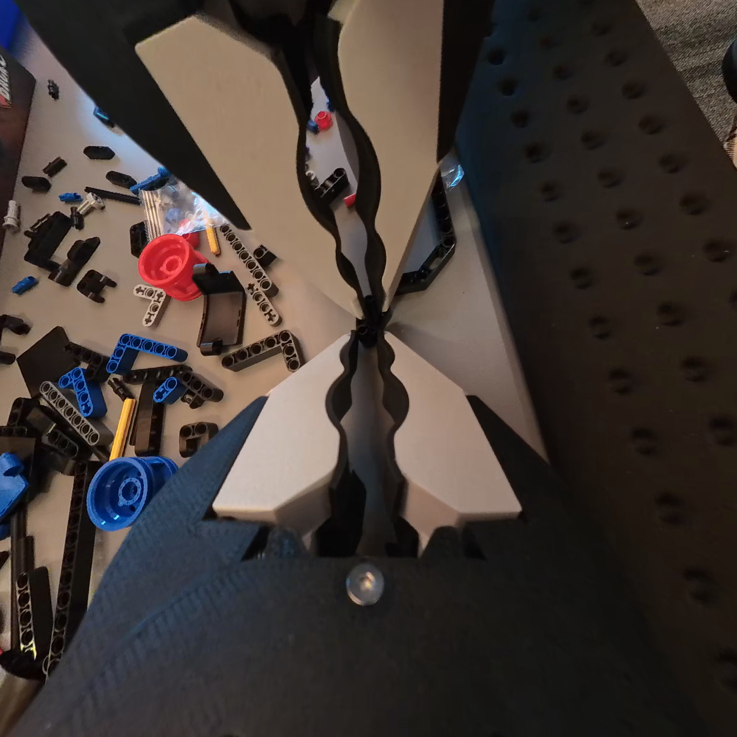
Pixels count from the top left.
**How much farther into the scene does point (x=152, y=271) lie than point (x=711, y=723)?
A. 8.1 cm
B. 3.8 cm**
A

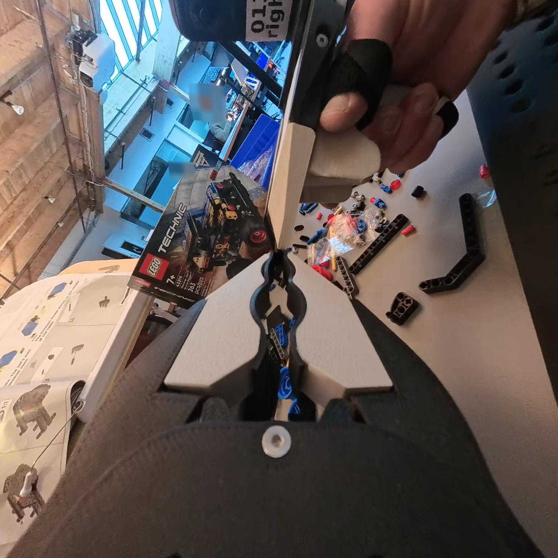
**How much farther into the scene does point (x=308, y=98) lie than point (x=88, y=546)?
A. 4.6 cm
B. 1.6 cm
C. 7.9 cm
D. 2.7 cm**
C

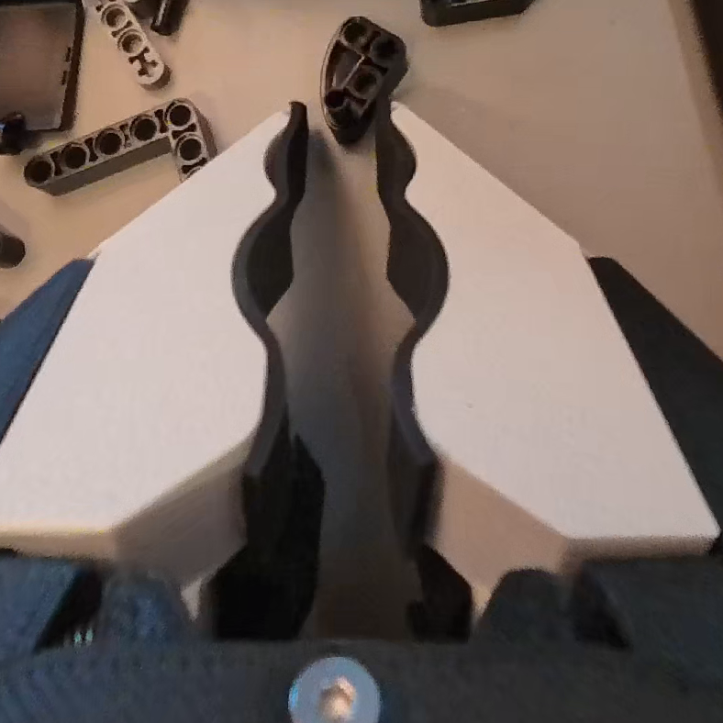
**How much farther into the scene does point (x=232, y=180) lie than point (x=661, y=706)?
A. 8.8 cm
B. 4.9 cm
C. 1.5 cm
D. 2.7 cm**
B

